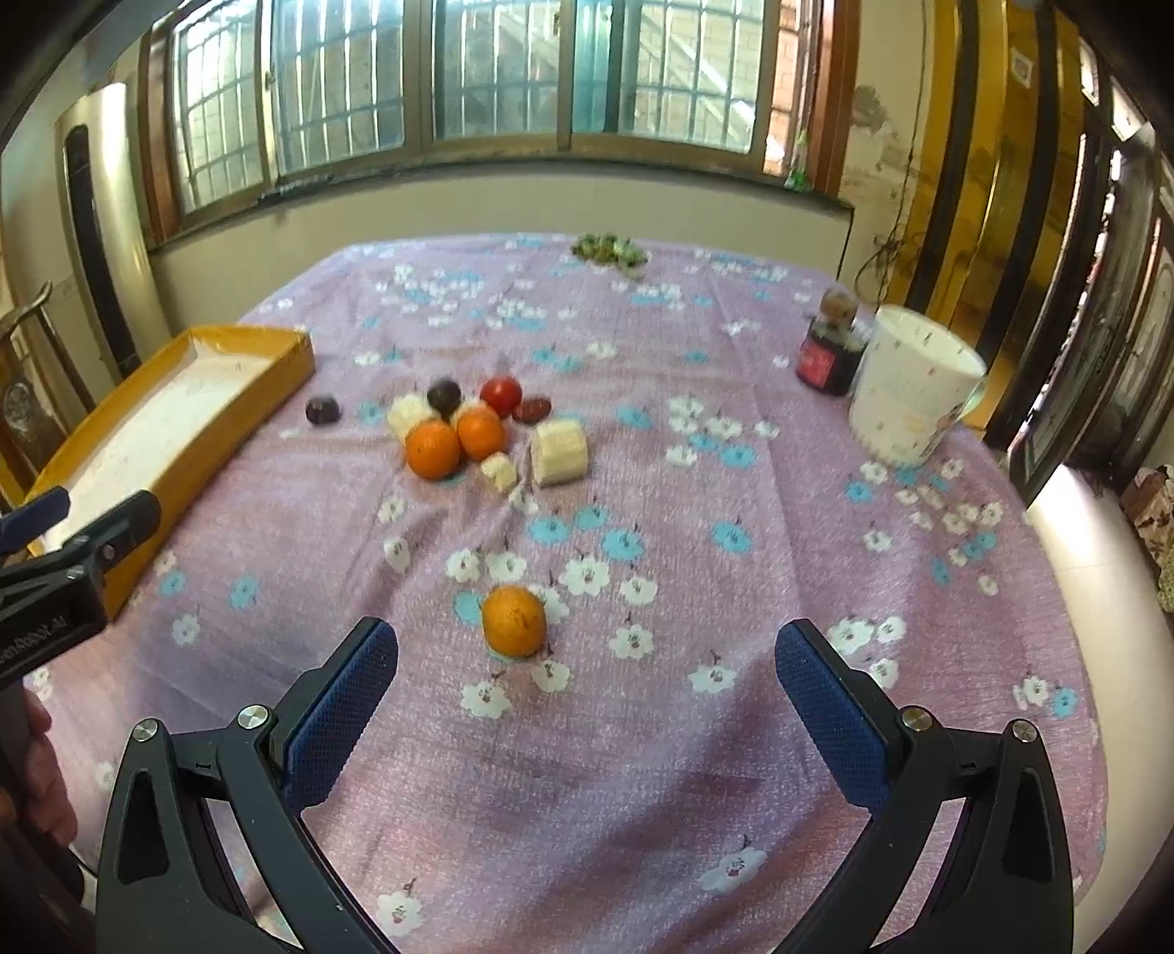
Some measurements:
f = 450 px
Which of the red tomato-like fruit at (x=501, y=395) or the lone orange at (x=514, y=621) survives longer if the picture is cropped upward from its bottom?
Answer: the red tomato-like fruit
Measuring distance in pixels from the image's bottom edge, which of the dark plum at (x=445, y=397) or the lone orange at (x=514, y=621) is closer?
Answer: the lone orange
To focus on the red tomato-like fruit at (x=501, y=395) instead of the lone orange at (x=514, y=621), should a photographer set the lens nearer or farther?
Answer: farther
